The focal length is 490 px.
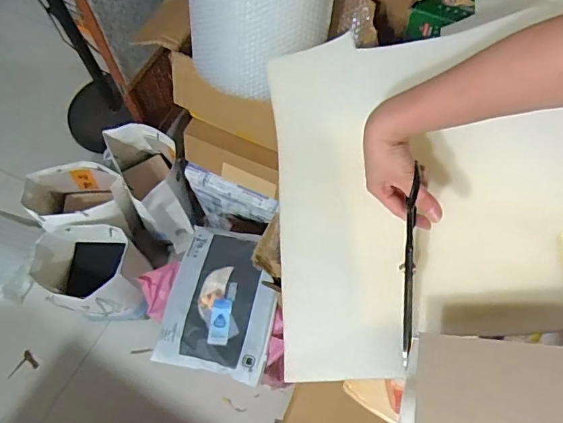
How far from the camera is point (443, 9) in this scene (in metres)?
0.792

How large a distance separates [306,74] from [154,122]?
921 millimetres

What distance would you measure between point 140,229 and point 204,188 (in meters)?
0.275

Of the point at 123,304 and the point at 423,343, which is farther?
the point at 123,304

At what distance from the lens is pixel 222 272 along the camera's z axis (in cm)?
107.7

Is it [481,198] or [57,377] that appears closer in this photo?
[481,198]

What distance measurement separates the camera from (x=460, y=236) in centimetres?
63.8

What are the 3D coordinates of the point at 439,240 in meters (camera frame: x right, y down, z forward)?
(0.206, 0.037, 0.639)

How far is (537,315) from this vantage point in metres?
0.574

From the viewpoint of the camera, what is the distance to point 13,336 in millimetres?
1349

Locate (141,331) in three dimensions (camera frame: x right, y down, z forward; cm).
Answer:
(-40.5, 34.7, 142.0)

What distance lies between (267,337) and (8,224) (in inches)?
37.81

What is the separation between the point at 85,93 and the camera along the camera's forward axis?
62.43 inches

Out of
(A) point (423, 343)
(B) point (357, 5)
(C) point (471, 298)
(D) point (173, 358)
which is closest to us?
(A) point (423, 343)

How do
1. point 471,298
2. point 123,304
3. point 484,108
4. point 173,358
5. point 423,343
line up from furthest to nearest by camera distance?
point 123,304 > point 173,358 > point 471,298 > point 423,343 > point 484,108

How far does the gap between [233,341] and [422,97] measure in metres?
0.694

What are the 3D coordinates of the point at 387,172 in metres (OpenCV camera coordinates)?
(0.119, -0.044, 0.551)

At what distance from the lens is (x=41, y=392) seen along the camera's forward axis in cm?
129.3

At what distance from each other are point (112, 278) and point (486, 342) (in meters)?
0.866

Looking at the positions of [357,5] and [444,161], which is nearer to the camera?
[444,161]

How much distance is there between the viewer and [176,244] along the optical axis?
56.96 inches

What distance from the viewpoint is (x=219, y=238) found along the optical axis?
43.66 inches

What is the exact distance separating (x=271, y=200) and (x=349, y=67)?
0.508 metres
